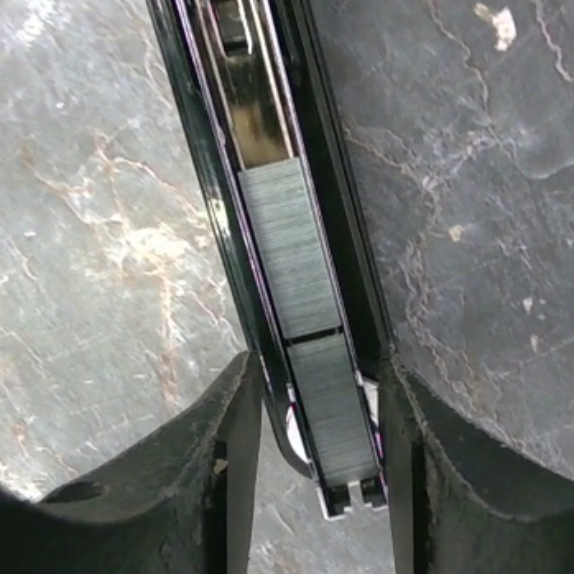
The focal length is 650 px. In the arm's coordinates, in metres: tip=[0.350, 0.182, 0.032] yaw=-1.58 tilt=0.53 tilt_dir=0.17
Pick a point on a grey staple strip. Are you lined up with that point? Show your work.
Grey staple strip: at (324, 379)
Spot straight below the gripper: (318, 367)
Error right in the image ≈ 0.001 m
Error up in the image ≈ -0.004 m
Image right, in the arm's axes = (cos(yaw), sin(yaw)) = (cos(-1.58), sin(-1.58)) = (-0.009, -1.000)
Image up, in the arm's axes = (-sin(yaw), cos(yaw)) = (1.000, -0.009)
Move = error right * image right + error up * image up = 0.001 * (-0.009, -1.000) + (-0.004) * (1.000, -0.009) = (-0.004, -0.001) m
Target = tip + move = (0.350, 0.182) + (-0.004, -0.001) = (0.346, 0.181) m
Length of the move = sqrt((-0.004)^2 + (-0.001)^2) = 0.004 m
Lined up (within 0.02 m)? 0.004 < 0.02, so yes
